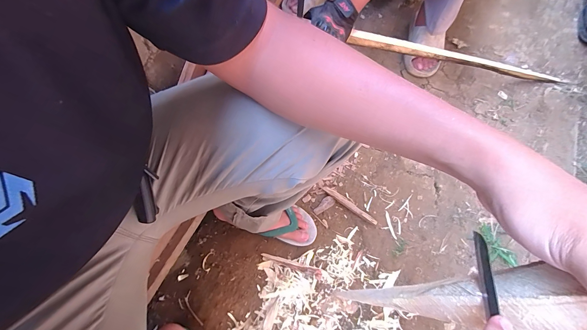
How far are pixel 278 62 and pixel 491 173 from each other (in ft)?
0.65

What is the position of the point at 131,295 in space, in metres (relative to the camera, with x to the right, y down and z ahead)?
(-0.226, 0.182, 0.386)

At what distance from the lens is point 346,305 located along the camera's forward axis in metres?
0.64

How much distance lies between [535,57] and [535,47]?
38 millimetres

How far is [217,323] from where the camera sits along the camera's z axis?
60.5 centimetres

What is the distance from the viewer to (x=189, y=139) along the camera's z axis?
1.193 ft

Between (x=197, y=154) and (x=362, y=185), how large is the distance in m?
0.55

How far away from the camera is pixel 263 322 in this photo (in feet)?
1.98

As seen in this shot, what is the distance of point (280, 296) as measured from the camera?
0.63 meters

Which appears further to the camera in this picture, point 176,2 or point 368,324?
point 368,324

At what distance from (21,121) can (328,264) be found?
0.63m

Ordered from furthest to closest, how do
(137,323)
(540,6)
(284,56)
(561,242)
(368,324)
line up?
(540,6) > (368,324) > (137,323) > (284,56) > (561,242)

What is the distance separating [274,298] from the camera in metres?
0.63

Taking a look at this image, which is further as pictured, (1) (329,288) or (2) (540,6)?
(2) (540,6)

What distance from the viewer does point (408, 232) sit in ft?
2.49

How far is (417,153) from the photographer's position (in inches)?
9.00

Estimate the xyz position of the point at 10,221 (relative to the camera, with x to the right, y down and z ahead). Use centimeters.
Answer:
(-18.3, 3.7, 17.8)

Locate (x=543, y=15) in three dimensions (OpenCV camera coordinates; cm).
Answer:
(92.5, -55.3, 101.8)

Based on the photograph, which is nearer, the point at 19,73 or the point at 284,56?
the point at 19,73

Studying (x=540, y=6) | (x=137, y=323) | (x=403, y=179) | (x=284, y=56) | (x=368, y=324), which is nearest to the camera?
(x=284, y=56)

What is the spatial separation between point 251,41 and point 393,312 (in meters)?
0.65

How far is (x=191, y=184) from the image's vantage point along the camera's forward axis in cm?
39.5

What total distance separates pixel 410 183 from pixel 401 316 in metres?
0.35
